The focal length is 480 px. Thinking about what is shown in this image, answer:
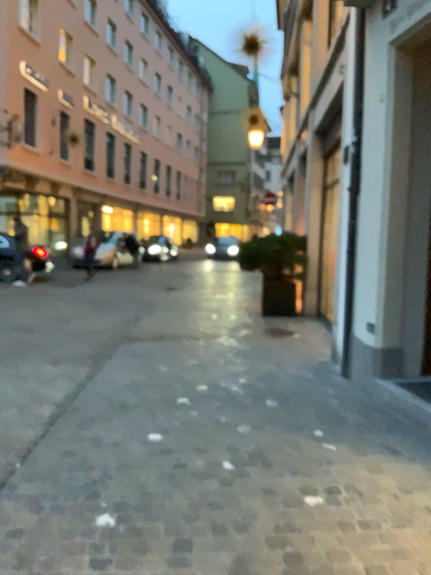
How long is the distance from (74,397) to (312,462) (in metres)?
2.05

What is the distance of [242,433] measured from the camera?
319 centimetres

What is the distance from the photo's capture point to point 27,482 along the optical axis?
2564 mm

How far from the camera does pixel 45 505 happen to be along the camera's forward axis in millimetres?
2342

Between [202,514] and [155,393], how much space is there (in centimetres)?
184

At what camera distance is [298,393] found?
13.3 ft

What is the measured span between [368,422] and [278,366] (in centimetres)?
159

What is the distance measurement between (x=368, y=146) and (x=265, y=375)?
2236 millimetres

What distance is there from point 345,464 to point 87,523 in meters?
1.43

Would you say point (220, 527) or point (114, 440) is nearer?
point (220, 527)

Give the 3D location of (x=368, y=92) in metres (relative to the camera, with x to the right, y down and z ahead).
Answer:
(1.28, -1.58, 4.05)

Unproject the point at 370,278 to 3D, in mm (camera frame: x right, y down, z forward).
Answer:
(1296, -22, 4027)

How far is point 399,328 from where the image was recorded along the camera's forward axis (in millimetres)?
3969

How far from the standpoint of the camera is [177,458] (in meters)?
2.84

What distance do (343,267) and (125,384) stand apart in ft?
7.56

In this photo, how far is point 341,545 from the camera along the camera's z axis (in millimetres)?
2023

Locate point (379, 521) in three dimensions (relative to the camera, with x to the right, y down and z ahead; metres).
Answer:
(0.75, 1.09, 2.20)

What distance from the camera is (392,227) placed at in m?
3.85

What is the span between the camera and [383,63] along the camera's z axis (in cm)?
379
